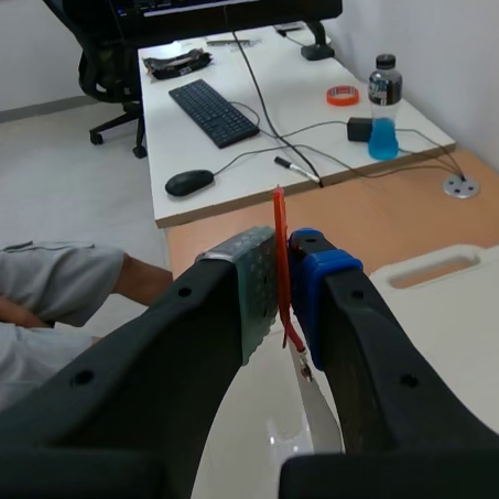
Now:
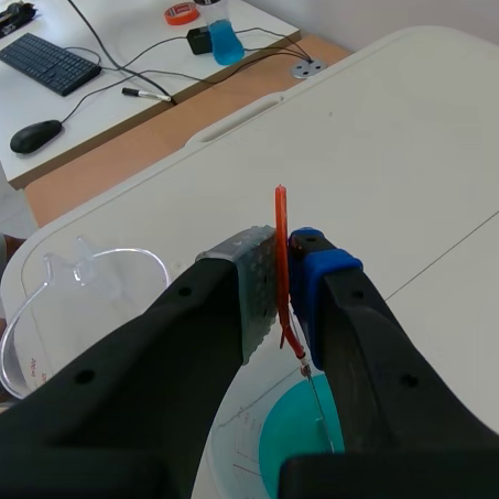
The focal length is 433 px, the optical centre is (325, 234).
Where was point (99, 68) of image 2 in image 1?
[257, 130]
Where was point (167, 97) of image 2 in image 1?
[317, 178]
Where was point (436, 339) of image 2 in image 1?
out of view
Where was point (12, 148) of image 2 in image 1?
[166, 188]
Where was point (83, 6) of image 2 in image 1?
[255, 66]
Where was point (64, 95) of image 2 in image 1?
[221, 147]
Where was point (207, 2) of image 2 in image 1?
[382, 103]
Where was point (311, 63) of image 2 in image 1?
[463, 181]
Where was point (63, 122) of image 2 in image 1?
[215, 175]
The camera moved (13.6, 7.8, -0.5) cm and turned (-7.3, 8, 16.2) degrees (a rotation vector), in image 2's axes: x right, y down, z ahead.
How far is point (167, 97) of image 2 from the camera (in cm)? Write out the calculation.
Match in image 1: (317, 178)
Lens distortion: small
Corrected for the turn = (317, 178) rotated by (7.3, -8, -16.2) degrees = (232, 133)
Shift in x = 232 - 167 = 65 px
Pixels from centre = 232 - 325 = -93 px
Depth = (focal length * move right - pixels from centre * move ahead) / shift = (433 * 13.6 - (-93) * (-0.5)) / 65 = (5888.8 - 46.5) / 65 = 5842.3 / 65 = 89.9 cm
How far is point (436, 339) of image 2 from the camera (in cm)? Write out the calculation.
Match in image 1: out of view, so can't triangulate
Depth ~ 29.5 cm
